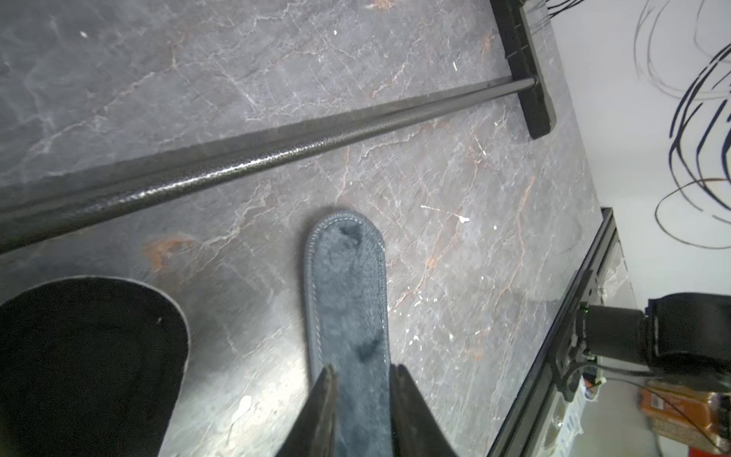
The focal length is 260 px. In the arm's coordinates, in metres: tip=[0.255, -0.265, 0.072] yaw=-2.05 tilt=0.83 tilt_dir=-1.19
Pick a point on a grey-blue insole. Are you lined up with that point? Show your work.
Grey-blue insole: pixel (348, 301)
Spot straight below the gripper: (297, 337)
Gap right in the picture ≈ 0.034 m
Gap up in the picture ≈ 0.017 m
Picture right, in the arm's axes = (cos(yaw), sin(yaw)) = (cos(-2.05), sin(-2.05)) = (-0.461, -0.887)
Picture up, in the arm's axes = (-sin(yaw), cos(yaw)) = (0.887, -0.461)
Move = gap right × picture right + gap up × picture up = 0.034 × (-0.461, -0.887) + 0.017 × (0.887, -0.461) = (-0.001, -0.038) m
Target = tip + move = (0.255, -0.265) + (-0.001, -0.038) = (0.254, -0.303) m
Length of the move = √((-0.001)² + (-0.038)²) = 0.038 m
Lined up (within 0.02 m)? 0.038 ≥ 0.02, so no
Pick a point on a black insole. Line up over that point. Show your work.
Black insole: pixel (86, 355)
Spot straight below the gripper: (297, 337)
Gap right in the picture ≈ -0.086 m
Gap up in the picture ≈ 0.006 m (measured parallel to the ground, though from here the point appears below the landing spot)
Picture right, in the arm's axes = (cos(yaw), sin(yaw)) = (cos(-2.05), sin(-2.05)) = (-0.461, -0.887)
Picture up, in the arm's axes = (-sin(yaw), cos(yaw)) = (0.887, -0.461)
Move = gap right × picture right + gap up × picture up = -0.086 × (-0.461, -0.887) + 0.006 × (0.887, -0.461) = (0.045, 0.074) m
Target = tip + move = (0.255, -0.265) + (0.045, 0.074) = (0.300, -0.191) m
Length of the move = √(0.045² + 0.074²) = 0.087 m
Lined up already (within 0.02 m)? 0.087 ≥ 0.02, so no
